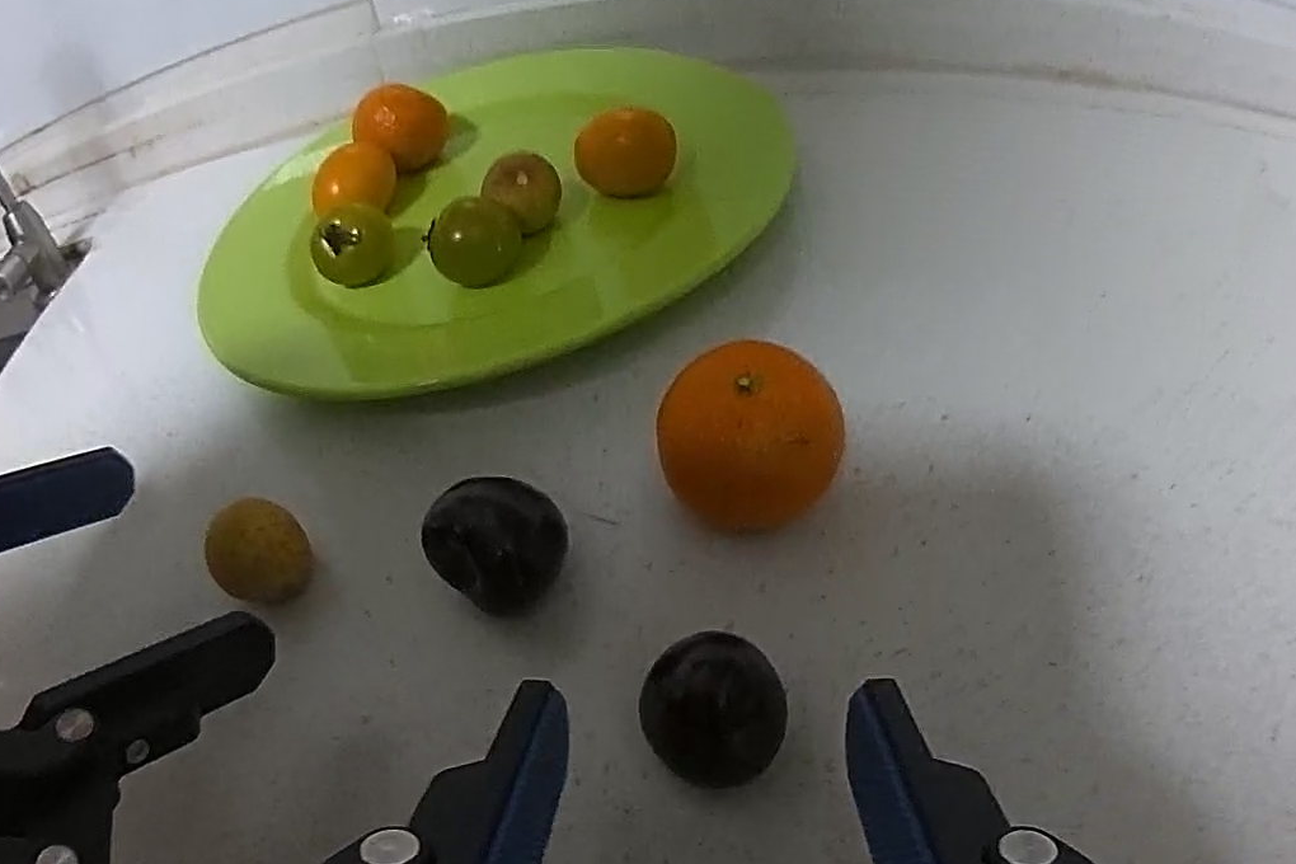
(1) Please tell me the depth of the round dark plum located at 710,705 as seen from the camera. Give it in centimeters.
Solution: Around 12.7 cm.
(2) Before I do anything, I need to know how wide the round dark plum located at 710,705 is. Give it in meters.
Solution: Around 0.027 m.
